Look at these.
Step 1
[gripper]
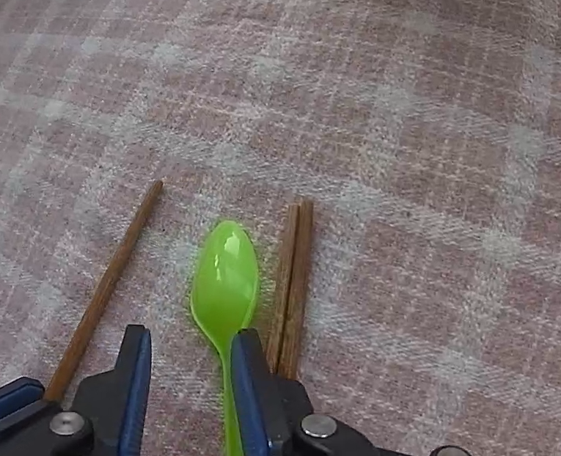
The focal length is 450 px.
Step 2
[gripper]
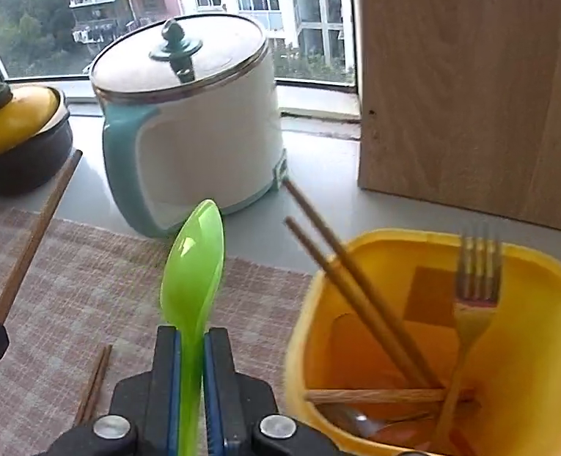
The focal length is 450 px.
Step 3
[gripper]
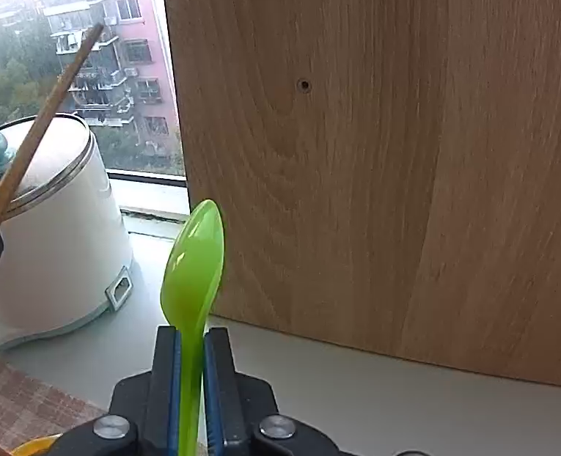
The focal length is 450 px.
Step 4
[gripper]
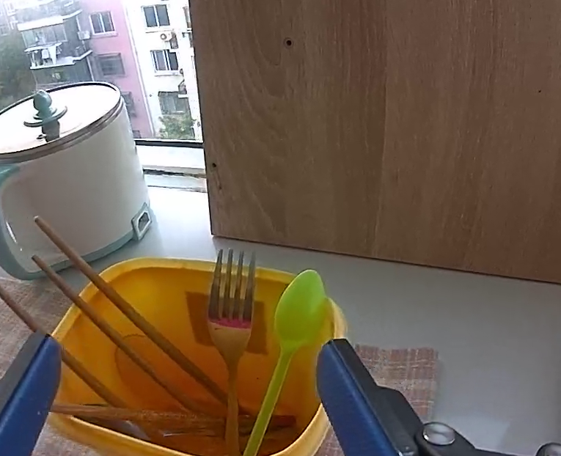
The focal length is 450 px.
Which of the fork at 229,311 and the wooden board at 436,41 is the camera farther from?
wooden board
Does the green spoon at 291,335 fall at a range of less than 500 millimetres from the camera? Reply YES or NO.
YES
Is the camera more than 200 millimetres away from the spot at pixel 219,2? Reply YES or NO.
YES
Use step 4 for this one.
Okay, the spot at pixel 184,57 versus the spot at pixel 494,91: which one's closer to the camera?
spot at pixel 494,91
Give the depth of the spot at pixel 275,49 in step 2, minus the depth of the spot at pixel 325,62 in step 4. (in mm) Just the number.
170
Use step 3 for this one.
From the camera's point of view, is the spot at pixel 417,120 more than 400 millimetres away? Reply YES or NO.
NO
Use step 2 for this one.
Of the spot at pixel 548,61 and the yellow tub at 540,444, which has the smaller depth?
yellow tub at 540,444
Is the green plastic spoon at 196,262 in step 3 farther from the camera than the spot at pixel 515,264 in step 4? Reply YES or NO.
NO
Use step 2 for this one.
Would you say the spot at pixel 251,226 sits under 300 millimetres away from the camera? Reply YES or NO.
NO
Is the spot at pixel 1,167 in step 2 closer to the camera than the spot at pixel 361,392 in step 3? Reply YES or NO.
NO
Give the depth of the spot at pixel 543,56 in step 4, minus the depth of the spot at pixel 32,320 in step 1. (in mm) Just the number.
153
